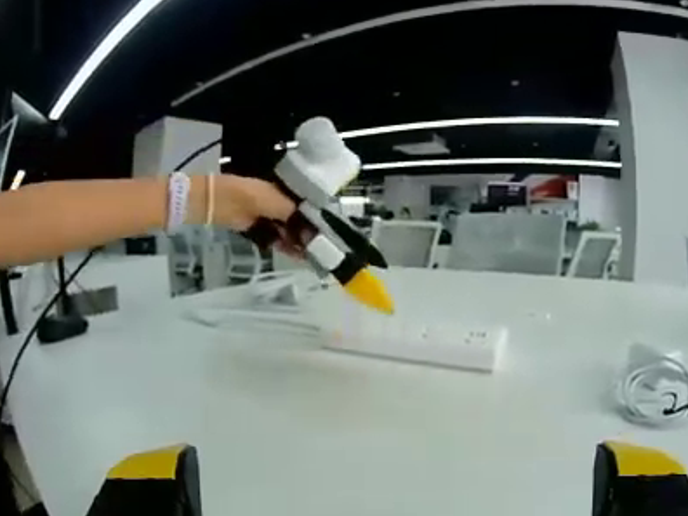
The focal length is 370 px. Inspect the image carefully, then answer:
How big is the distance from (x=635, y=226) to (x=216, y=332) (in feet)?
8.611

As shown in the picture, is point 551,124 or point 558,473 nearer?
point 558,473

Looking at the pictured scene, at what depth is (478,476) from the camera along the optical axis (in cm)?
16.7

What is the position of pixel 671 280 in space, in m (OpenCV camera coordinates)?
(2.196, 0.095, 1.759)

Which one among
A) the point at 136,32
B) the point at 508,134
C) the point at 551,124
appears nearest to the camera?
the point at 136,32

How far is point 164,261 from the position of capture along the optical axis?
6.904 ft

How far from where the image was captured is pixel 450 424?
0.228 meters

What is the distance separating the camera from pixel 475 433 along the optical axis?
0.213 metres

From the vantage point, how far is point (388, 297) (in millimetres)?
349

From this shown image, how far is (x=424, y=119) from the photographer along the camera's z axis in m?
4.394

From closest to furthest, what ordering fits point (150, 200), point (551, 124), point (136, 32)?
point (150, 200), point (136, 32), point (551, 124)

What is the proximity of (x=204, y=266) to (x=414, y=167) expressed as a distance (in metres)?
3.041

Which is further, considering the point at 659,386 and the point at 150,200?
the point at 150,200

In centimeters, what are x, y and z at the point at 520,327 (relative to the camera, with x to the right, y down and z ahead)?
(23.9, 9.3, 45.3)

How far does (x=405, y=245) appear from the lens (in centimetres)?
203.3

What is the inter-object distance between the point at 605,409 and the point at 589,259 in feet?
5.235

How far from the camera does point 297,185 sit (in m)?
0.365

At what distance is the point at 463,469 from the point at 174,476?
6.36 inches

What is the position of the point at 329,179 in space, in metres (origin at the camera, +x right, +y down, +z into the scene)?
(-0.016, -0.079, 0.366)

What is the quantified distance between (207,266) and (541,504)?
4027 mm

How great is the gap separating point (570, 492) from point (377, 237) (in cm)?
184.8

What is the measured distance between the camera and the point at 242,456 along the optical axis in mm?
200

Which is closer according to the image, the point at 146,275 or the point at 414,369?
the point at 414,369
